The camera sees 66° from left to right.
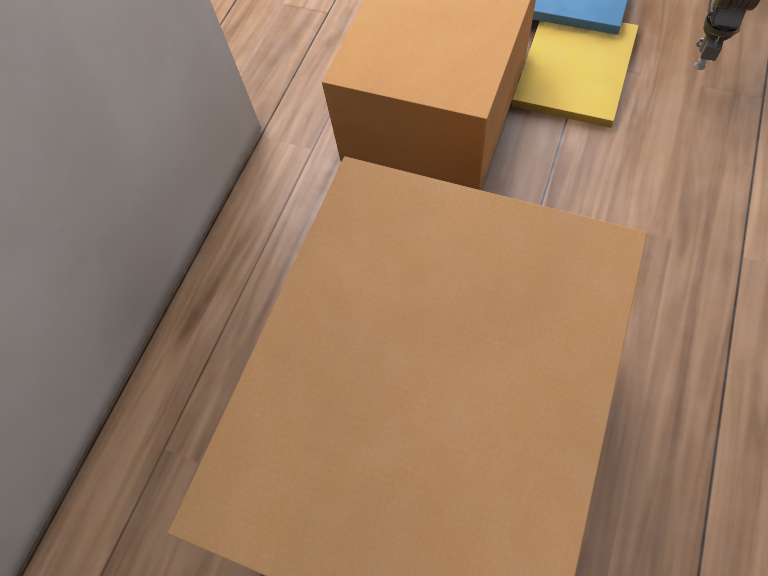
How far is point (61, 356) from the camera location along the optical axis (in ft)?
3.368

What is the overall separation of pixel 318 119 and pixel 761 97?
105.9 centimetres

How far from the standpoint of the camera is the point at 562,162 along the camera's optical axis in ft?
4.459

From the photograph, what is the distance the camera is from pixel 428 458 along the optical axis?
2.352ft

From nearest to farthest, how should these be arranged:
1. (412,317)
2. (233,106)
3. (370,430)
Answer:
(370,430), (412,317), (233,106)

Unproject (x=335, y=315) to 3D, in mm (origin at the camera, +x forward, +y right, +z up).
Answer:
(807, -66, -38)

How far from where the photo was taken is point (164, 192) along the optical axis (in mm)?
1173

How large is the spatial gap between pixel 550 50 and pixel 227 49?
30.98 inches

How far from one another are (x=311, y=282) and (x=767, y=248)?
98.9 cm

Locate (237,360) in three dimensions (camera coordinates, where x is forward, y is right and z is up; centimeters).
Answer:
(121.8, -30.3, -15.0)

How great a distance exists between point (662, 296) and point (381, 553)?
0.828 metres

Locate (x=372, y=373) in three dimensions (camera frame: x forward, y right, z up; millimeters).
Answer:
(768, -15, -111)

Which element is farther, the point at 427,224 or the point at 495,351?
the point at 427,224

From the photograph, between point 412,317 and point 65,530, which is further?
point 65,530

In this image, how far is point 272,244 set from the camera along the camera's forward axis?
132.9 cm

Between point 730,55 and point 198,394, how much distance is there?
1484 millimetres

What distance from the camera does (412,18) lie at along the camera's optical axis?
1230mm

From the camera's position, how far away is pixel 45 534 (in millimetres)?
1102

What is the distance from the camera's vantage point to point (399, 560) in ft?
2.204

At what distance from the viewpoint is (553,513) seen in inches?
26.76

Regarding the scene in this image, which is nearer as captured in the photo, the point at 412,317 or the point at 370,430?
the point at 370,430

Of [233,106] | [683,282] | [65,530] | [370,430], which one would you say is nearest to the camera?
[370,430]

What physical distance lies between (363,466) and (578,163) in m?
0.939
